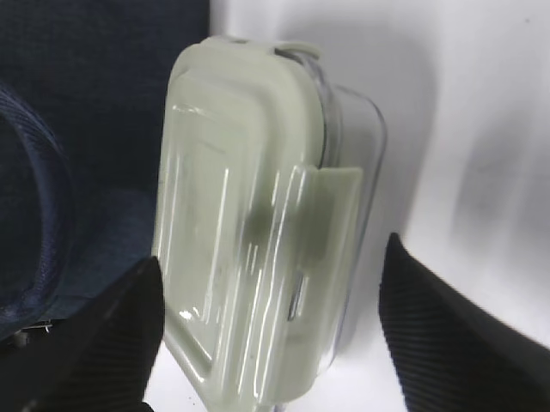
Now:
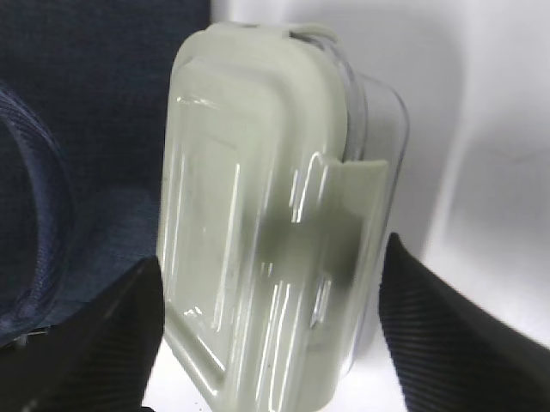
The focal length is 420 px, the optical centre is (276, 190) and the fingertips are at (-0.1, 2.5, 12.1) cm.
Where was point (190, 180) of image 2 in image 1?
[184, 184]
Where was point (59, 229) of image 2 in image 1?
[62, 226]
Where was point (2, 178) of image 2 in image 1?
[7, 177]
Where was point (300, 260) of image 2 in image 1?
[281, 258]
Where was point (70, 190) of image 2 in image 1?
[71, 189]
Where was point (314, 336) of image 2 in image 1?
[293, 328]
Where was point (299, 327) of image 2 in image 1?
[279, 320]
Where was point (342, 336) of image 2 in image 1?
[321, 328]
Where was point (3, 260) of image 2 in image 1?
[9, 255]
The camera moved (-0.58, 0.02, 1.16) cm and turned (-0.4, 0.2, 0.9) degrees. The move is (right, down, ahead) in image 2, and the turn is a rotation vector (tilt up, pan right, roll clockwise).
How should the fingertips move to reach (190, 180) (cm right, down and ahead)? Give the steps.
Same point in image 1: (184, 184)
Lens distortion: small
Corrected for the turn = (184, 184) rotated by (0.4, -0.2, -0.9) degrees = (182, 183)
Parallax in x = 182 - 190 = -8 px, too small to triangulate
Estimated depth ≈ 16.6 cm
Right of the camera = (x - centre x) * depth / focal length = (190 - 276) * 16.6 / 420 = -3.4 cm
Down from the camera = (y - centre y) * depth / focal length = (180 - 190) * 16.6 / 420 = -0.4 cm
Offset = (right, down, depth) - fingertips = (-3.4, -0.4, 16.6) - (-0.1, 2.5, 12.1) = (-3.3, -2.9, 4.5) cm
Would closing now pinch that exact spot? no
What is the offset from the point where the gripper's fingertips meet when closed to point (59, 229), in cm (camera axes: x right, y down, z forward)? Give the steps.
Same point in image 1: (62, 226)
Lens distortion: small
Corrected for the turn = (62, 226) rotated by (0.4, -0.2, -0.9) degrees = (61, 226)
Parallax in y = 226 - 229 = -3 px, too small to triangulate
Estimated depth ≈ 15.9 cm
Right of the camera = (x - centre x) * depth / focal length = (59 - 276) * 15.9 / 420 = -8.2 cm
Down from the camera = (y - centre y) * depth / focal length = (229 - 190) * 15.9 / 420 = 1.5 cm
Offset = (right, down, depth) - fingertips = (-8.2, 1.5, 15.9) - (-0.1, 2.5, 12.1) = (-8.1, -1.0, 3.8) cm
Would closing now pinch that exact spot? no
